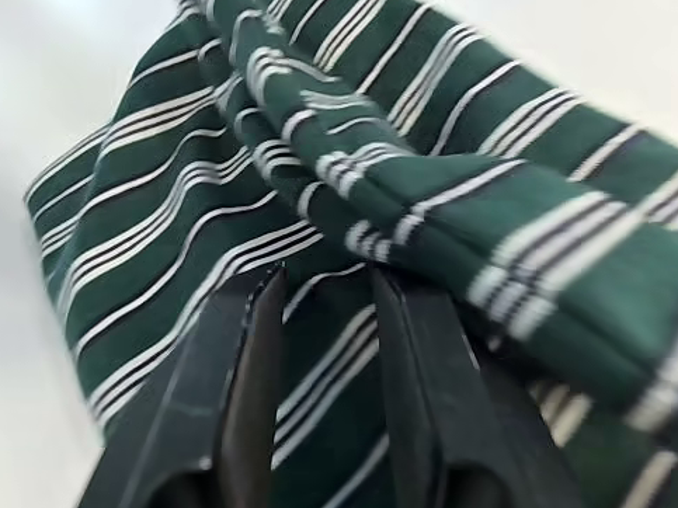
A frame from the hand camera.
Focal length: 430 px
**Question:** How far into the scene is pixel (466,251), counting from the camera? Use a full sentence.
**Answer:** Relative to the camera, pixel (466,251) sits at a depth of 72 millimetres.

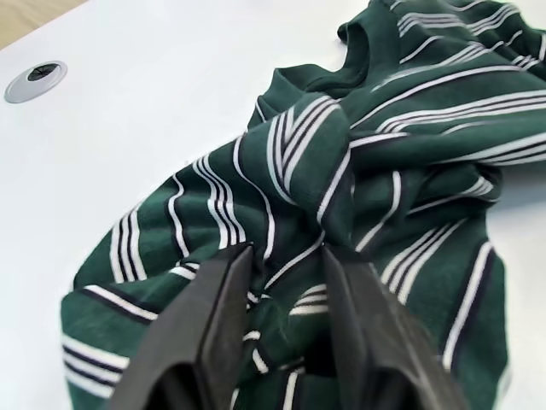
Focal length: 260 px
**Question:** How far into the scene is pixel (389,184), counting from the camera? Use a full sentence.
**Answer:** Relative to the camera, pixel (389,184) sits at a depth of 86 millimetres.

